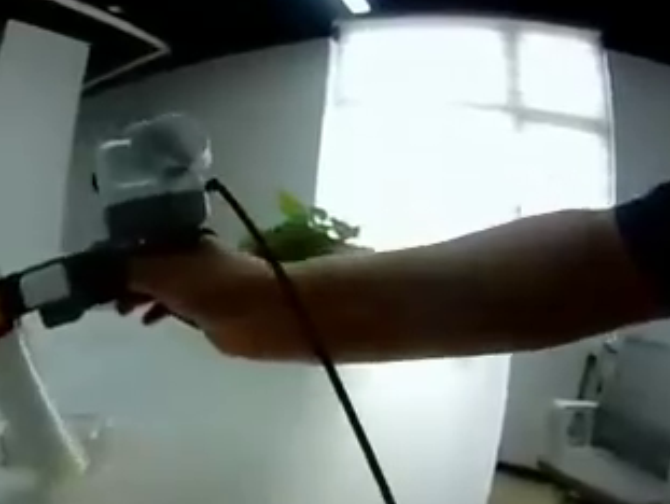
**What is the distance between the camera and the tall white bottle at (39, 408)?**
24.4 cm.

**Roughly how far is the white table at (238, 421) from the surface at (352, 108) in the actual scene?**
253.8 cm.

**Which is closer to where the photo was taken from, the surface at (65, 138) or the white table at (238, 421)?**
The white table at (238, 421).

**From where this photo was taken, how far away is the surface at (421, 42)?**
263.9 cm.

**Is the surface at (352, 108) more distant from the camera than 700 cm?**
No.

